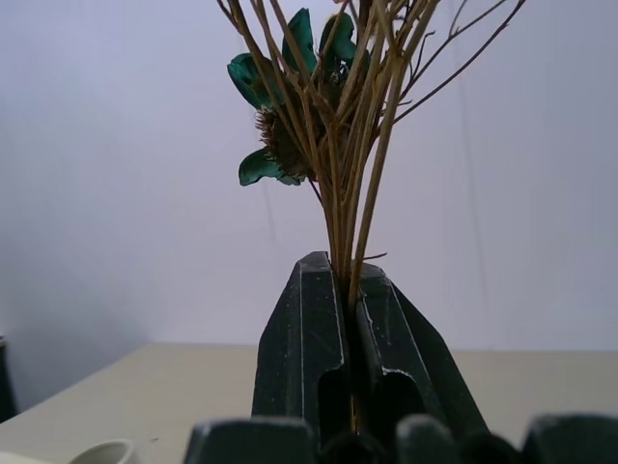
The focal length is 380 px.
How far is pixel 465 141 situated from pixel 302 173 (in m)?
0.58

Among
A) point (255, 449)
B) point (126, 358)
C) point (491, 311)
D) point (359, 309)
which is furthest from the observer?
point (126, 358)

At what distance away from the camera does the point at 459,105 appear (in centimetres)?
59.4

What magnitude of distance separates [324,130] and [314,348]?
4.9 centimetres

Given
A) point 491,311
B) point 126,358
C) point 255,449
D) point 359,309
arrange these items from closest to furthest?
point 255,449 → point 359,309 → point 491,311 → point 126,358

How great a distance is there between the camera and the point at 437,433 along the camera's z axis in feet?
0.17

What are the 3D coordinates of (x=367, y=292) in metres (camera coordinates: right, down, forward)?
(0.012, 0.012, 0.074)

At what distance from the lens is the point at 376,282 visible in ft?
0.25

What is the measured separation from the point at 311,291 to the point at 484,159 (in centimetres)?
61.0

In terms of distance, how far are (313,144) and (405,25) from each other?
0.03 m

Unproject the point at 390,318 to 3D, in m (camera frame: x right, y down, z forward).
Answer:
(0.015, 0.015, 0.068)

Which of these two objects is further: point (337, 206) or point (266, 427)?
point (337, 206)

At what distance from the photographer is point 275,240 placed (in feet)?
2.47

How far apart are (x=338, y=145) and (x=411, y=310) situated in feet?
0.12

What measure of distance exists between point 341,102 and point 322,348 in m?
0.05

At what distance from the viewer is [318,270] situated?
78mm

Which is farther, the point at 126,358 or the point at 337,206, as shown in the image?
the point at 126,358

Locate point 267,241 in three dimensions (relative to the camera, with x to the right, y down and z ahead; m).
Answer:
(-0.072, 0.019, 0.760)

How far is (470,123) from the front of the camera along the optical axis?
59.5 cm

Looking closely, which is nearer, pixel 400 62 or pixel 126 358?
pixel 400 62

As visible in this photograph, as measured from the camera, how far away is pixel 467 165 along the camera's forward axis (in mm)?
610

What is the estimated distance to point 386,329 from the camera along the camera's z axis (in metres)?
0.07

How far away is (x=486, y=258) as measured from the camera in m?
0.62
